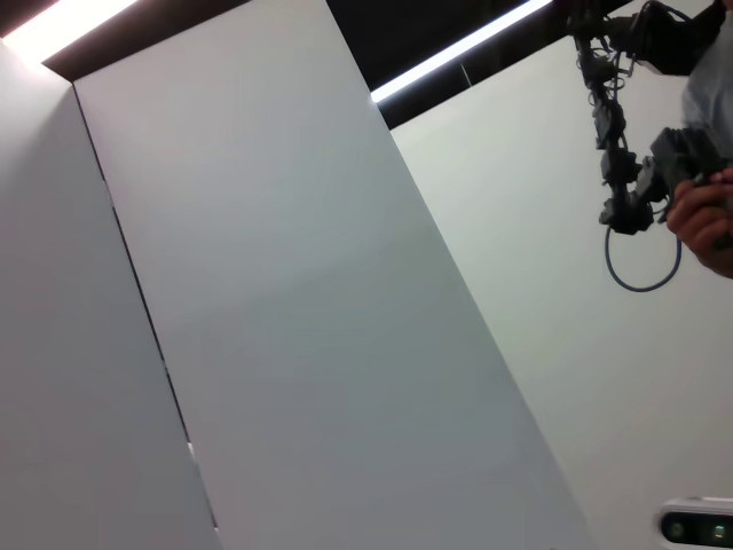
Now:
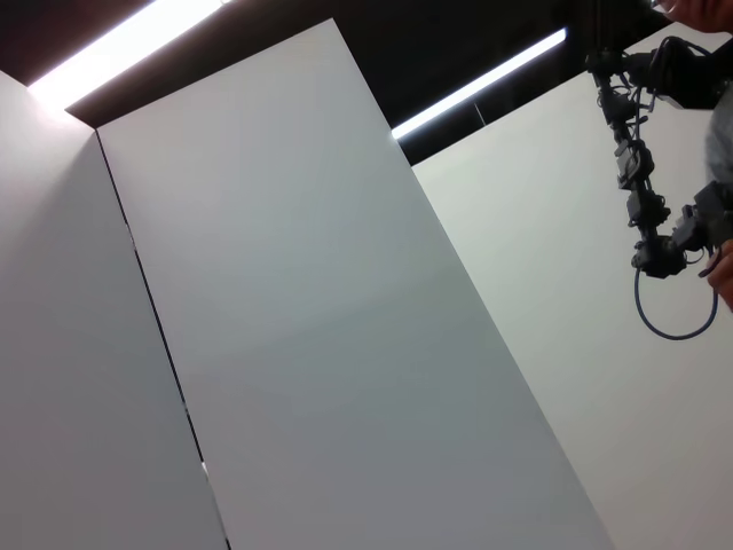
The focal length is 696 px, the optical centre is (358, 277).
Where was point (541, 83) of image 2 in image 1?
[527, 44]
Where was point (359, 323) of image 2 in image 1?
[336, 284]
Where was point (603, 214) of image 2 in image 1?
[583, 179]
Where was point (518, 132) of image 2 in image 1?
[502, 94]
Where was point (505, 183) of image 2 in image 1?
[488, 146]
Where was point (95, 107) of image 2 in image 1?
[72, 59]
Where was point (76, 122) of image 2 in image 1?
[52, 75]
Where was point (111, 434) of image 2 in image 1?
[90, 389]
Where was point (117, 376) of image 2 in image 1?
[96, 332]
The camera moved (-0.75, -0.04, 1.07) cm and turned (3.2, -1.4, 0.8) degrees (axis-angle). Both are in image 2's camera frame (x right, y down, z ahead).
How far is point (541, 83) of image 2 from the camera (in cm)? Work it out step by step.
Same point in image 1: (527, 44)
Lens distortion: small
Corrected for the turn = (527, 44) rotated by (-3.2, 1.4, -0.8) degrees = (539, 83)
Shift in x = 539 − 541 = -2 px, too small to triangulate
Depth by eye ≈ 377.6 cm
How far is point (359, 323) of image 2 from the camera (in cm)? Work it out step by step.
Same point in image 1: (336, 284)
Lens distortion: small
Corrected for the turn = (336, 284) rotated by (-3.2, 1.4, -0.8) degrees = (353, 323)
Shift in x = 353 − 359 = -6 px, too small to triangulate
Depth by eye ≈ 95.6 cm
